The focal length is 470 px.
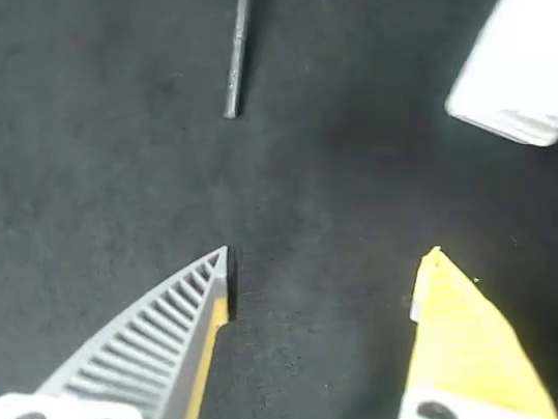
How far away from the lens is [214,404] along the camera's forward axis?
195mm

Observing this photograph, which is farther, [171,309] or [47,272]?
[47,272]

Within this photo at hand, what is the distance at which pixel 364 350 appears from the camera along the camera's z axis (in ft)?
0.605

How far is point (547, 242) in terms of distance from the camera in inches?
6.70

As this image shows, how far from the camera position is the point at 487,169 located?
166 mm

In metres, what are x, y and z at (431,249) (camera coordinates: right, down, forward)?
(0.055, 0.014, 0.174)

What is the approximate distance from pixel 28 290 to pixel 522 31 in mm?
199

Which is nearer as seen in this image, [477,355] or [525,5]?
[477,355]

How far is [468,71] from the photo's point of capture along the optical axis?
0.489 ft

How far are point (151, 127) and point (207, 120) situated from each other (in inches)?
0.84

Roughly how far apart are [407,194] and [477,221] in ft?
0.085

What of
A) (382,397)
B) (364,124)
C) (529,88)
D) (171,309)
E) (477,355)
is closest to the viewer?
(477,355)

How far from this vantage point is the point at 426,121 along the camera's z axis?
164 millimetres

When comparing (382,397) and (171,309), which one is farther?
(382,397)

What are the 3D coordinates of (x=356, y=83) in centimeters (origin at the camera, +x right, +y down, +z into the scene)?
(2.7, -4.4, 16.3)

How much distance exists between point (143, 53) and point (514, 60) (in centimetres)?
12.0

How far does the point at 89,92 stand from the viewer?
17.1cm

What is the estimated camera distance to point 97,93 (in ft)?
0.561

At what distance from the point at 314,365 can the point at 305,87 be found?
10.6 centimetres

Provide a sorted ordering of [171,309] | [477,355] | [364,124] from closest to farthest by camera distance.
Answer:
[477,355] → [171,309] → [364,124]

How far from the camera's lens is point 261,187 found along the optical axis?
174mm

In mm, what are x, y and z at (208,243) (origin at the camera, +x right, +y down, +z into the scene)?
(-27, 13, 180)
